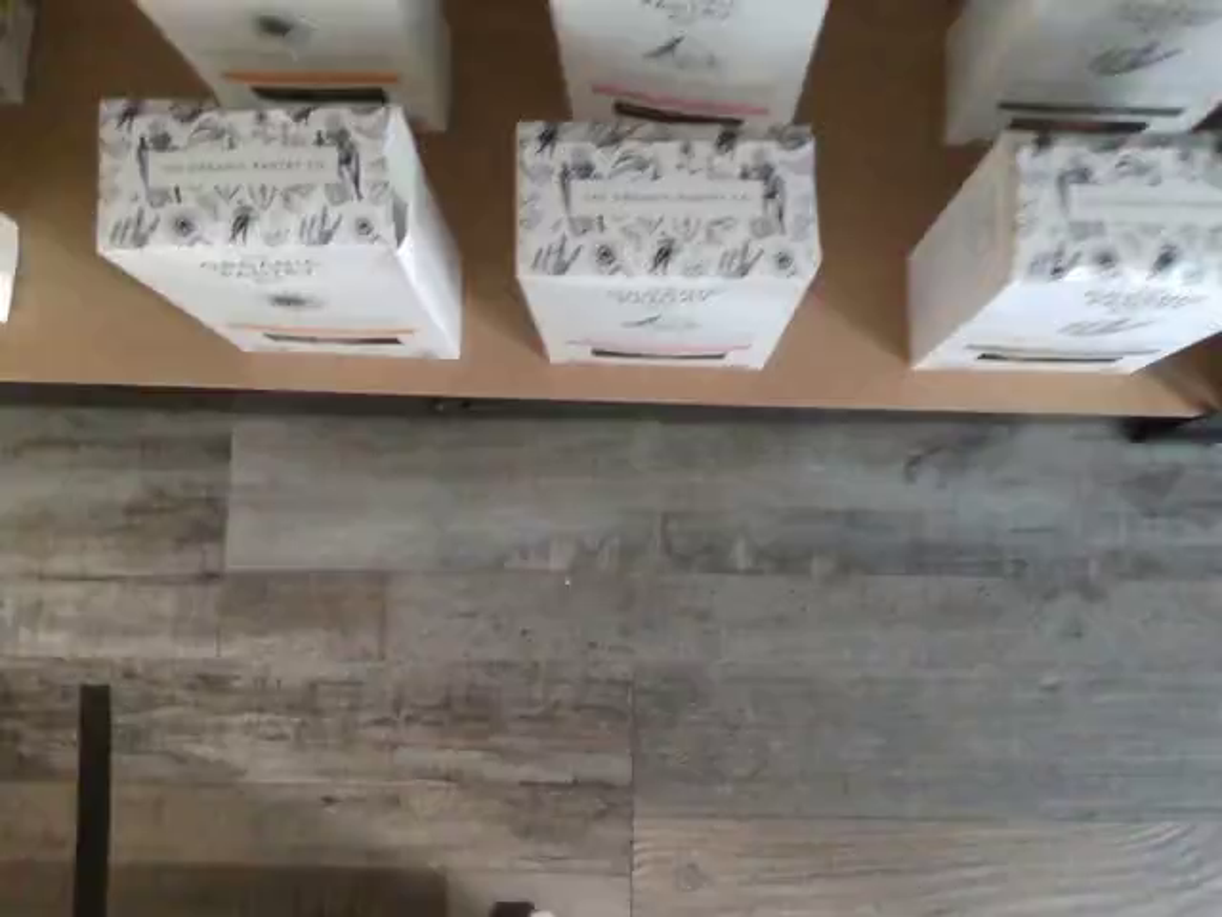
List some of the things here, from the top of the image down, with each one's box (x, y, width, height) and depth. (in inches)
1. white patterned cardboard box: [947, 0, 275, 143]; 21.5 in
2. white patterned cardboard box: [552, 0, 275, 126]; 21.5 in
3. white patterned cardboard box: [137, 0, 314, 130]; 22.3 in
4. white patterned cardboard box: [97, 99, 365, 260]; 18.0 in
5. white patterned cardboard box: [517, 122, 304, 247]; 18.1 in
6. white patterned cardboard box: [909, 132, 313, 241]; 17.9 in

